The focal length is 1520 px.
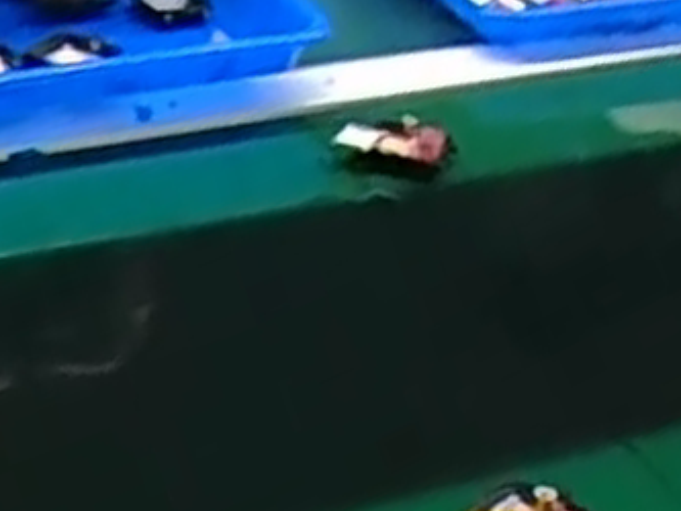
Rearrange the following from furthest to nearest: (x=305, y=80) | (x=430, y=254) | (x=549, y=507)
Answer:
(x=430, y=254)
(x=305, y=80)
(x=549, y=507)

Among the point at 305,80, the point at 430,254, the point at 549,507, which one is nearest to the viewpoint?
the point at 549,507

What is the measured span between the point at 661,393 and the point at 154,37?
0.880 meters

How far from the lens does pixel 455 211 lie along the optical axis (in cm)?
165.4

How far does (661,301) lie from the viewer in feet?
4.961

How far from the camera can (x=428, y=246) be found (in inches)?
65.95

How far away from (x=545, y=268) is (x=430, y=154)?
2.816 feet

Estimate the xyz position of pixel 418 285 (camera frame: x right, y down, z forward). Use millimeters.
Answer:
(87, 33, 1689)

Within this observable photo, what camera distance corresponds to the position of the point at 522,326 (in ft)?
5.330

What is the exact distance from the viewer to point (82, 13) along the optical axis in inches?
32.73

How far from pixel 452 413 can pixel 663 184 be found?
0.367m

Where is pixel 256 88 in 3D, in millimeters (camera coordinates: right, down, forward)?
(-44, -88, 813)

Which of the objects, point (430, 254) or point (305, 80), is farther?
point (430, 254)

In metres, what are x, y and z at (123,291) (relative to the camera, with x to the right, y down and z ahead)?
(-0.132, 0.022, 0.925)

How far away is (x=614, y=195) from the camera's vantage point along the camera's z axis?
1531 millimetres

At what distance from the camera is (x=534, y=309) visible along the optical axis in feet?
5.317

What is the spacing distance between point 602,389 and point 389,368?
255 millimetres

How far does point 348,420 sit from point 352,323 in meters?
0.111

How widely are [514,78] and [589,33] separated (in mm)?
72

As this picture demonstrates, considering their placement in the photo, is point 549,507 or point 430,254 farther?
point 430,254

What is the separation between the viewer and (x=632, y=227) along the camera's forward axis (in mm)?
1509

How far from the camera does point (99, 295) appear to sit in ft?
2.882
